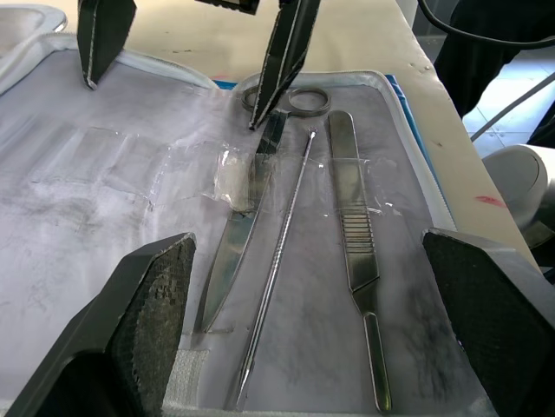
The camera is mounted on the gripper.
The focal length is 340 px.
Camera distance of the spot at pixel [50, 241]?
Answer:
101 mm
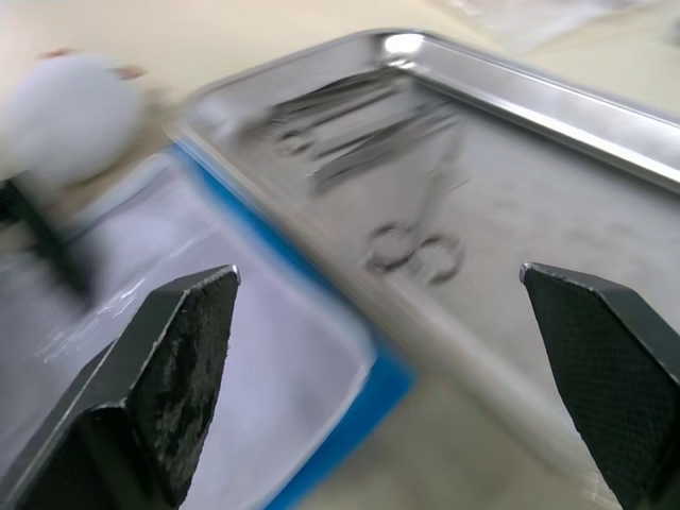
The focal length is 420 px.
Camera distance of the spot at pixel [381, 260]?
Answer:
195 mm
